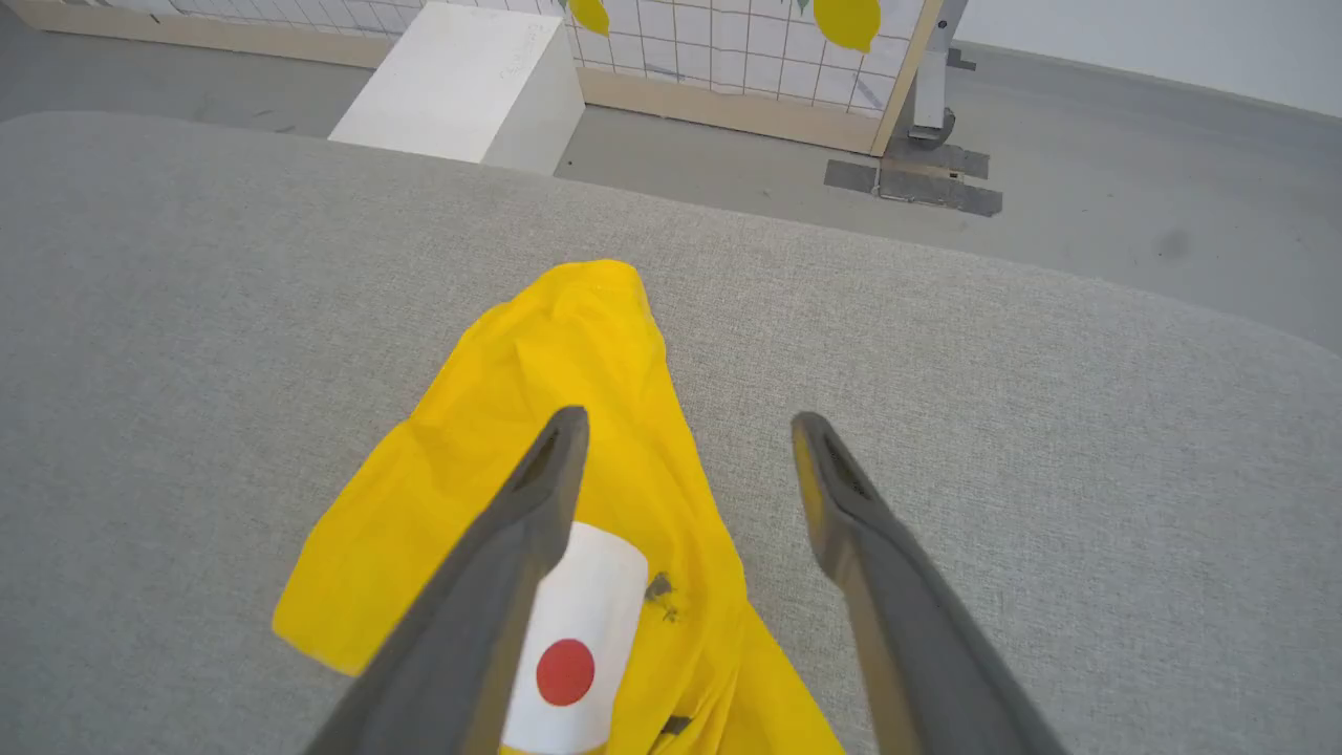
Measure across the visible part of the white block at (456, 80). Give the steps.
Actual size ~ 28.5 cm
Endpoints: (378, 68), (583, 101)
Size in the image = sqrt((583 - 378)**2 + (101 - 68)**2) = 208 px
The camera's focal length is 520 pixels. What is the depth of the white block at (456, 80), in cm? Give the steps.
Depth = focal length * actual size / size in the image = 520 * 28.5 / 208 = 71.2 cm
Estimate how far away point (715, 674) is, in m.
0.180
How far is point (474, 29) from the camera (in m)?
0.709
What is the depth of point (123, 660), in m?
0.215
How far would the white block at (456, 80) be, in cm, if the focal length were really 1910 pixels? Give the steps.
Depth = focal length * actual size / size in the image = 1910 * 28.5 / 208 = 261.7 cm
